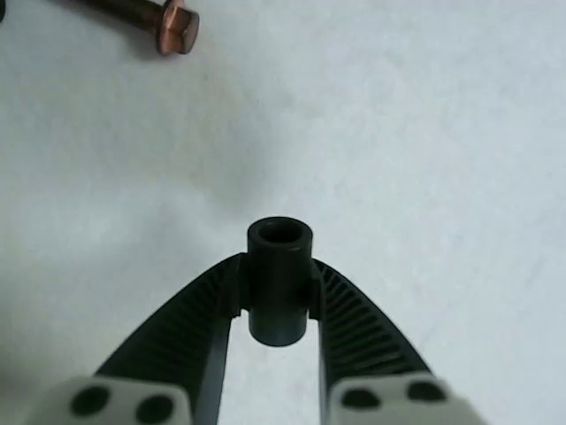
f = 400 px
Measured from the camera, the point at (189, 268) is 6.2 inches away.
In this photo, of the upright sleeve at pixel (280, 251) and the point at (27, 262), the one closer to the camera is the upright sleeve at pixel (280, 251).
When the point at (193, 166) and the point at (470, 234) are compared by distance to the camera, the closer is the point at (193, 166).
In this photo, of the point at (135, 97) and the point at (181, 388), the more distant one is the point at (135, 97).
